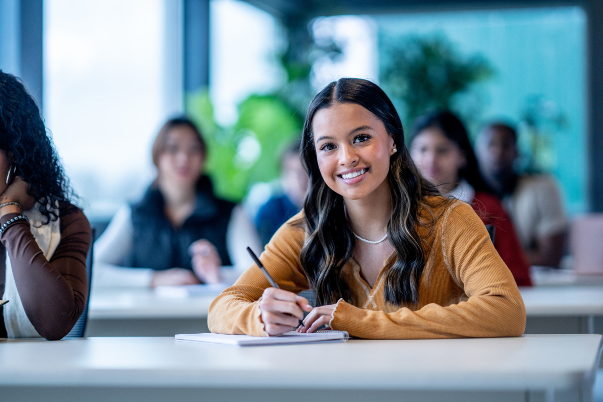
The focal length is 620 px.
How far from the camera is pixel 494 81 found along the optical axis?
646 centimetres

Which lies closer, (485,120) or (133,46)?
(133,46)

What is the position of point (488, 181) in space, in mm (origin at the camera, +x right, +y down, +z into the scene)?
(950, -101, 3154)

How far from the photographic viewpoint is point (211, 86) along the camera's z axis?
576 cm

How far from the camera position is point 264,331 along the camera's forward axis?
1377 millimetres

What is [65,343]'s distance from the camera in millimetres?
1446

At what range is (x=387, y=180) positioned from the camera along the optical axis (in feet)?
5.82

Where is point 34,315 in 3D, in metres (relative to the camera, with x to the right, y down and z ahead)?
(-0.65, 0.28, 1.52)

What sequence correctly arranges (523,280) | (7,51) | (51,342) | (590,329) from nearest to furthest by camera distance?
(51,342)
(590,329)
(523,280)
(7,51)

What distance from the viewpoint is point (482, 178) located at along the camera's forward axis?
302cm

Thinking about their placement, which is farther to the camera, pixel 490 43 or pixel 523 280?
pixel 490 43

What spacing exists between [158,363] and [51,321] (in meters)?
0.53

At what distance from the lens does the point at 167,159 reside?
11.0 feet

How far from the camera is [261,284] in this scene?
1707 millimetres

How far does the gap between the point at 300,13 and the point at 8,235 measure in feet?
17.4

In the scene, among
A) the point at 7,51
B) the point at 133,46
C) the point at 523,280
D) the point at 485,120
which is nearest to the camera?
the point at 523,280

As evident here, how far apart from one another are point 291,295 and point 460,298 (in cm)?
57

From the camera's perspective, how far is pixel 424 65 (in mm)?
6398

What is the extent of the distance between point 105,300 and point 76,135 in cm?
211

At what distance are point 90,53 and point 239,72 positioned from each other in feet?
6.48

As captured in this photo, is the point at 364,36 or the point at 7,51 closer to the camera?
the point at 7,51

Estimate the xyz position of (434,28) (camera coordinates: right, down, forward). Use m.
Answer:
(1.42, -1.84, 6.61)

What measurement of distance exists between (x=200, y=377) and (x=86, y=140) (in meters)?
3.62
